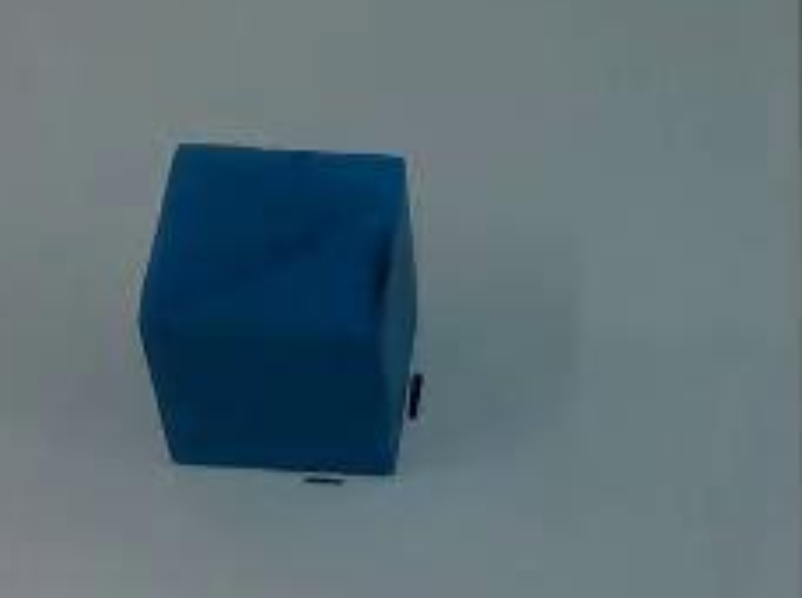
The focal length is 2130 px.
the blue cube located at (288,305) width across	5.8cm.
